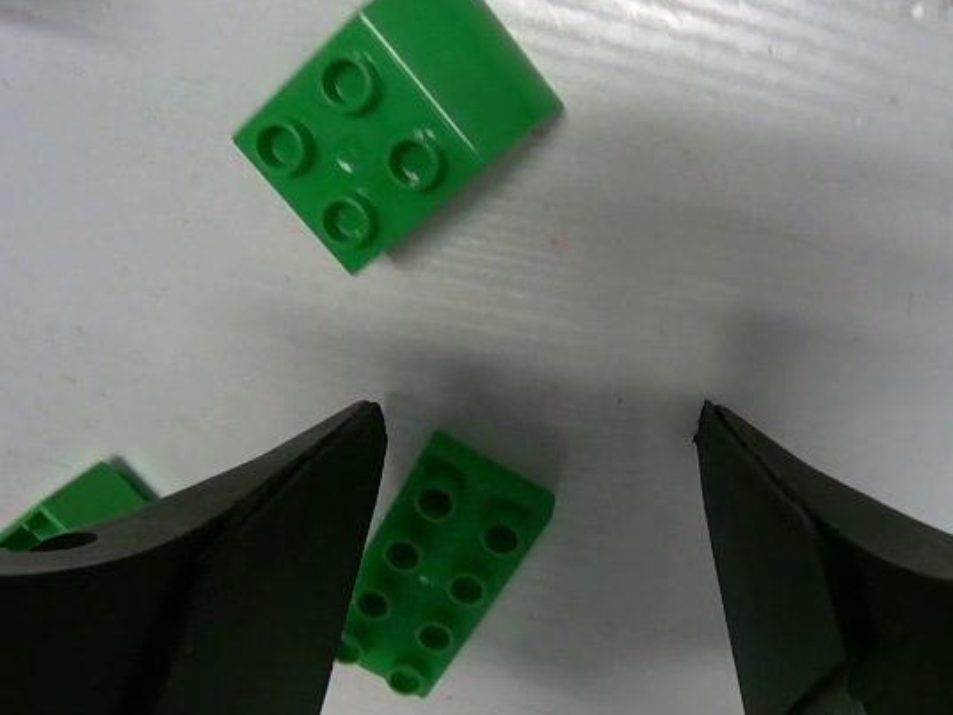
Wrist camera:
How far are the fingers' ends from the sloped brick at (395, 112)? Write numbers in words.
three inches
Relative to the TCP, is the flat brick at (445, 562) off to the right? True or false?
false
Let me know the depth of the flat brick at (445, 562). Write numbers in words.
six inches
